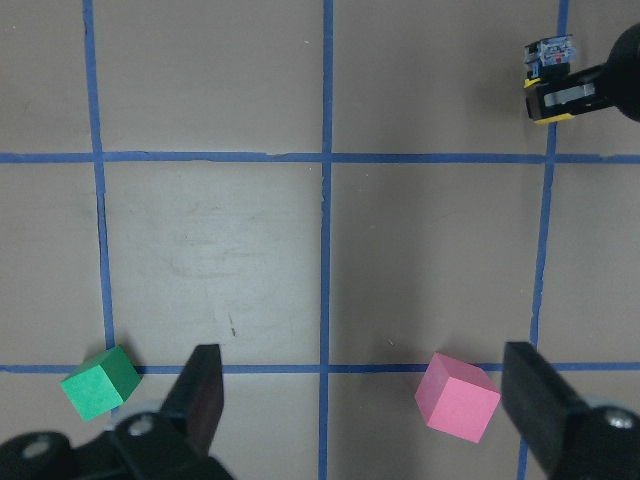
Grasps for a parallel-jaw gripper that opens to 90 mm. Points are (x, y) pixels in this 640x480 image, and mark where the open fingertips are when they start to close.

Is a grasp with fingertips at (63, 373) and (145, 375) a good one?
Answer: Yes

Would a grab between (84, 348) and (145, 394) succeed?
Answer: Yes

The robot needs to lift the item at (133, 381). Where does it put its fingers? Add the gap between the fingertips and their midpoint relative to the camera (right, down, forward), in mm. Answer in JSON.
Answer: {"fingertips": [[86, 346], [123, 410]], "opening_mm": 81, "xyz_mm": [-241, 152, 505]}

